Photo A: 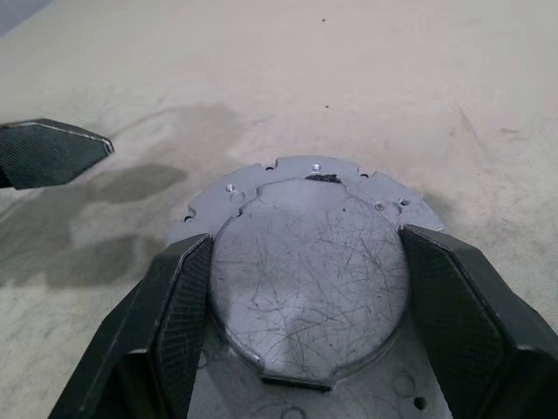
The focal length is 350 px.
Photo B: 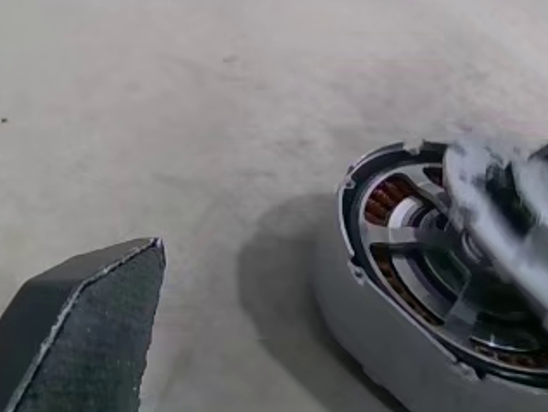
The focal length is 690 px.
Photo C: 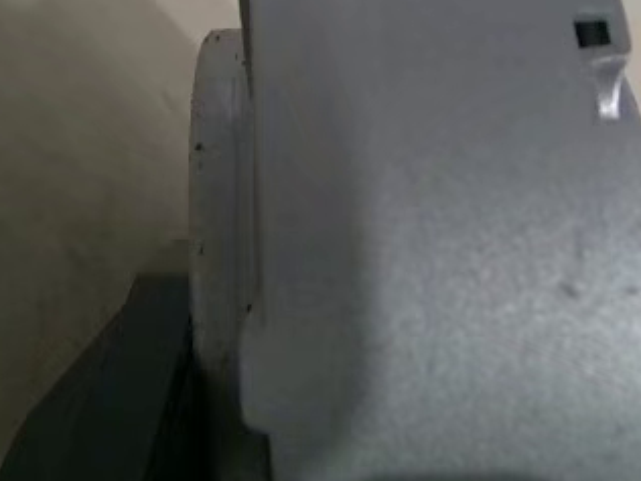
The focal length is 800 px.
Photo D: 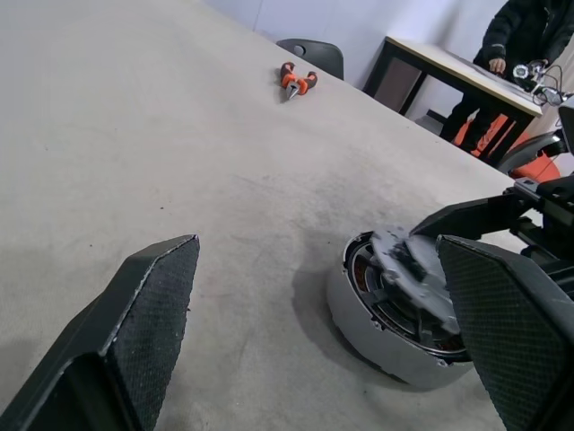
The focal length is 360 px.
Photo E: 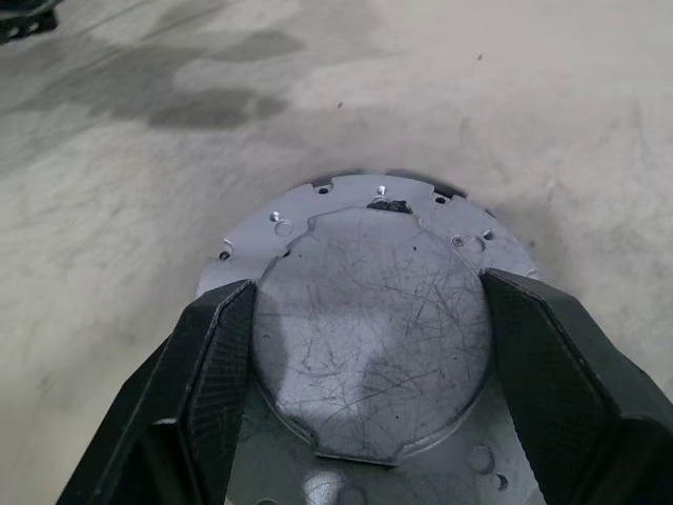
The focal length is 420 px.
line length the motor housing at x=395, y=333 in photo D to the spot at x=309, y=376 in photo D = 42 mm.
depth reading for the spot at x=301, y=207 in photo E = 125 mm.
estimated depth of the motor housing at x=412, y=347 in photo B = 151 mm.
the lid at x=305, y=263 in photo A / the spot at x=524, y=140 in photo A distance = 115 mm.
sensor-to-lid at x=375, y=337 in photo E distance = 95 mm.
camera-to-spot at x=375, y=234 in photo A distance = 102 mm.
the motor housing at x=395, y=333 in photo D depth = 152 mm.
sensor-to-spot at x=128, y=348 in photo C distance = 72 mm.
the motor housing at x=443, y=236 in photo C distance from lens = 60 mm.
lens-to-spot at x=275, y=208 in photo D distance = 246 mm.
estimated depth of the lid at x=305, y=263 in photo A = 97 mm.
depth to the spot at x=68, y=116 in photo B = 209 mm.
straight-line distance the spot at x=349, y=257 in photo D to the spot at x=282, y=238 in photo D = 51 mm.
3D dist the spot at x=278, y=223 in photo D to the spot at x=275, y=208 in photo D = 16 mm.
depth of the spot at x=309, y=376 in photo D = 154 mm.
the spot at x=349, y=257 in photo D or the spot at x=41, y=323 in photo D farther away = The spot at x=349, y=257 in photo D.
